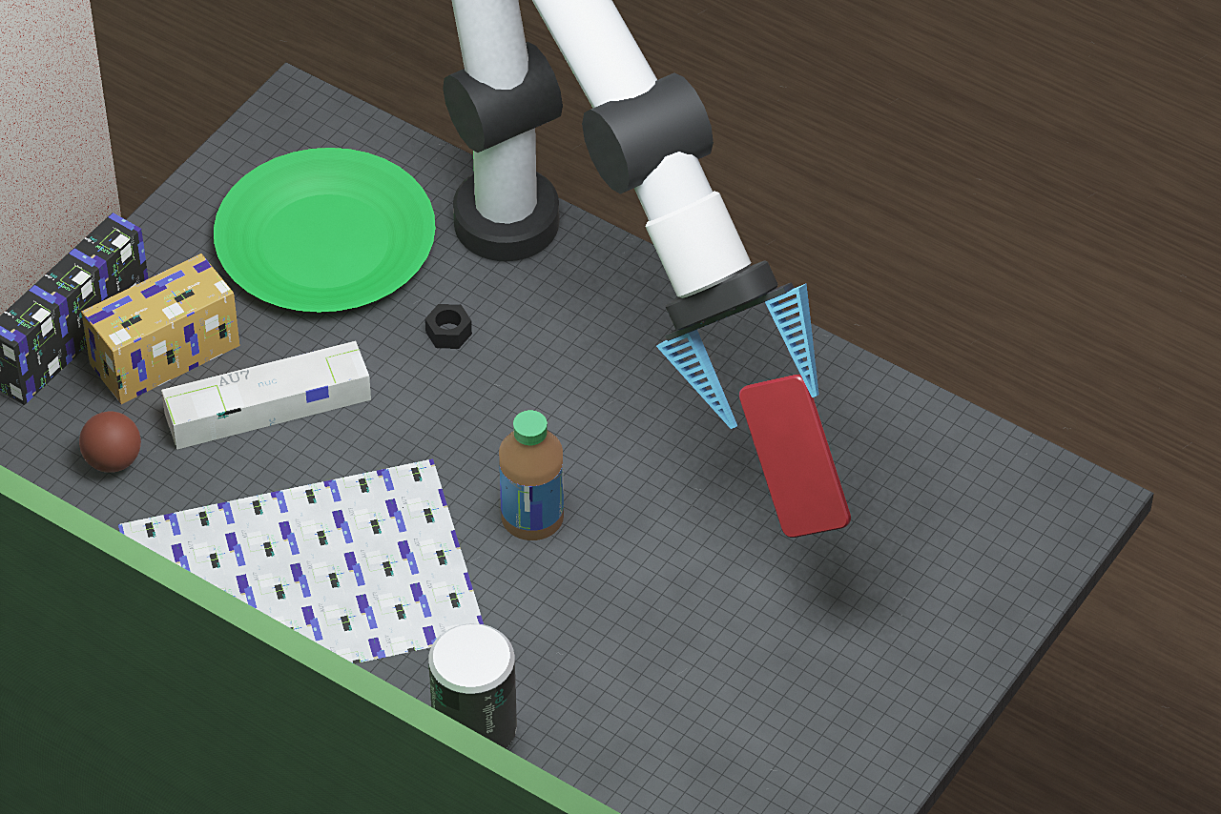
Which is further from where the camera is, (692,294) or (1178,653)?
(1178,653)

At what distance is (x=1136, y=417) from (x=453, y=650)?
1.387 metres

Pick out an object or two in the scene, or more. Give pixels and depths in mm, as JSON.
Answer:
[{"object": "can", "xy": [475, 681], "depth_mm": 3263}, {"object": "nut", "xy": [448, 317], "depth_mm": 3658}]

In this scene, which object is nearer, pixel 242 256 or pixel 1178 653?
pixel 242 256

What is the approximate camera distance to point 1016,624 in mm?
3437

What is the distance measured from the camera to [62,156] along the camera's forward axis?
163.04 inches

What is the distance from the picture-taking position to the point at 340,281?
369.4 cm

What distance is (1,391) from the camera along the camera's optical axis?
3.609 meters

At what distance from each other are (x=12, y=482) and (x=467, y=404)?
873 mm

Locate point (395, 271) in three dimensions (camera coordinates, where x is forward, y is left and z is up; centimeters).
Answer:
(369.0, 20.8, 13.1)

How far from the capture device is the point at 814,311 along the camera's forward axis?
14.896 feet

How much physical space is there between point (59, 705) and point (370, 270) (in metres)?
0.845

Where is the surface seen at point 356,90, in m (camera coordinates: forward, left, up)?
(4.773, 0.318, 0.396)

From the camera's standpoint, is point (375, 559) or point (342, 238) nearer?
point (375, 559)

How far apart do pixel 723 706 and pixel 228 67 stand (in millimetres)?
1682

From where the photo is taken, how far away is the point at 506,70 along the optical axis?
3.556 meters

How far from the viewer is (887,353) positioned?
4.499 metres

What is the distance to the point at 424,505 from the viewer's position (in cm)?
352.3
